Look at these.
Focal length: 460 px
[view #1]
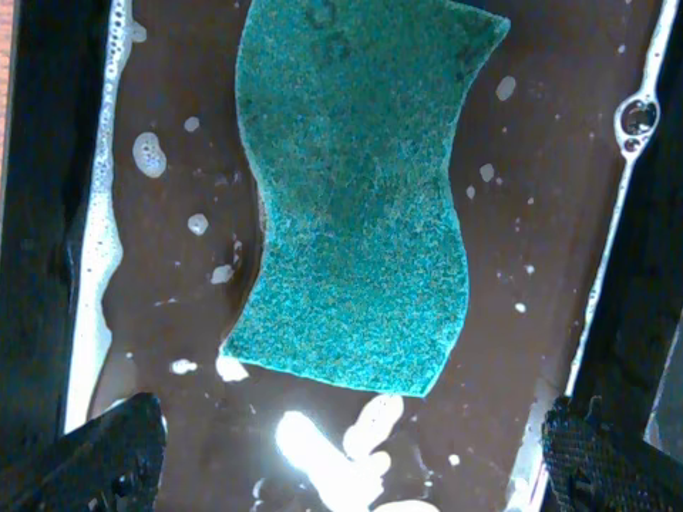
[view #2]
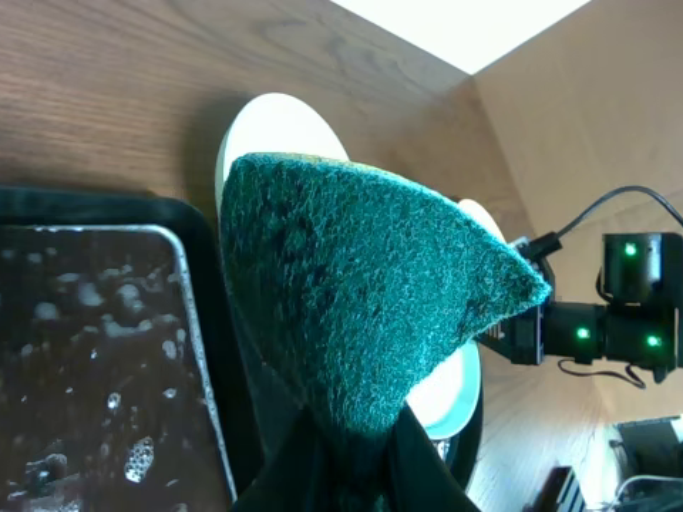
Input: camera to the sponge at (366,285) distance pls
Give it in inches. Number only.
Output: 3.2
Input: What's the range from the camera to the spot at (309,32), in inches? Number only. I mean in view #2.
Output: 22.5
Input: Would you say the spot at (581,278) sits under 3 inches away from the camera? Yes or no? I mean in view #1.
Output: no
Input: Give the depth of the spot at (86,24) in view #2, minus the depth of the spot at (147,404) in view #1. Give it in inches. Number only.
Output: 9.8
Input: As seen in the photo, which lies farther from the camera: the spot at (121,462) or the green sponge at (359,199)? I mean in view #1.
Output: green sponge at (359,199)
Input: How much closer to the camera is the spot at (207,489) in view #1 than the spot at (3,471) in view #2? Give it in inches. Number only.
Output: 1.8
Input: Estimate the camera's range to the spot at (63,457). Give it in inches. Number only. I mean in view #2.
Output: 9.3
